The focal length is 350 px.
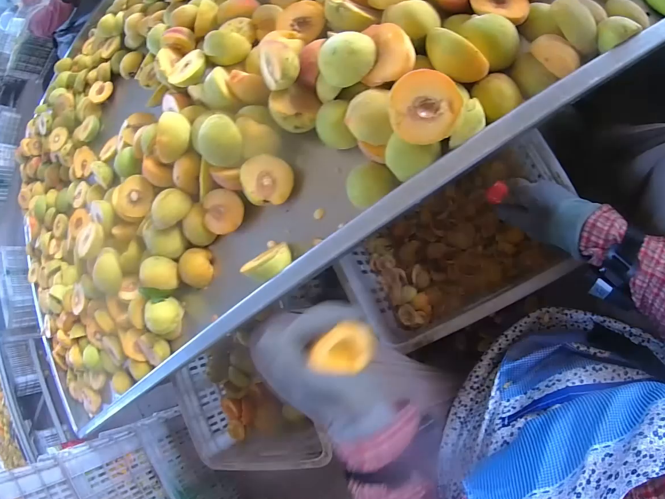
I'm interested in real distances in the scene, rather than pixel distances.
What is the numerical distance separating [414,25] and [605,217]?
0.896ft

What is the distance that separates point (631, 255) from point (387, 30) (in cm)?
31.8

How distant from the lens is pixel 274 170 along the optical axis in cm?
38.9

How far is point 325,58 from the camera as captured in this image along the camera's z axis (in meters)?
0.308

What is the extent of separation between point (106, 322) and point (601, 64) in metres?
0.779

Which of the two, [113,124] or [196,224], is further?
[113,124]

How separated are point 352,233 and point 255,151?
6.03 inches

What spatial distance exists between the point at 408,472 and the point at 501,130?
0.335m

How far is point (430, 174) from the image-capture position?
0.294 meters

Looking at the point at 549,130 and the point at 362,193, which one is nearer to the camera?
the point at 362,193

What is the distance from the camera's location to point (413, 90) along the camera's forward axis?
263mm

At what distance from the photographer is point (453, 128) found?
27.8 centimetres

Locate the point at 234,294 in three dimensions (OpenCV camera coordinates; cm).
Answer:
(-13.9, 6.2, 48.6)

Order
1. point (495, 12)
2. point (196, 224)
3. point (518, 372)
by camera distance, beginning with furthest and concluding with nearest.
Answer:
point (196, 224) → point (518, 372) → point (495, 12)

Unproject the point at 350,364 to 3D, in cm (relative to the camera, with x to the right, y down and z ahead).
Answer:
(1.6, 10.0, 29.7)

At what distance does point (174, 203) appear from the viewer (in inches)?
16.79

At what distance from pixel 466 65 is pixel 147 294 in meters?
0.485

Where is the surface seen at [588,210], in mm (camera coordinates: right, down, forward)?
(260, -45, 290)

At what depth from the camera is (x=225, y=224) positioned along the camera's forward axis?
429 mm

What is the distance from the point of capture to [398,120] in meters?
0.277

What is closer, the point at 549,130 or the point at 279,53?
the point at 279,53

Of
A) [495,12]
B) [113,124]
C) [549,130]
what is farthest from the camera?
[113,124]

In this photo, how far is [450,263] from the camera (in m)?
0.567
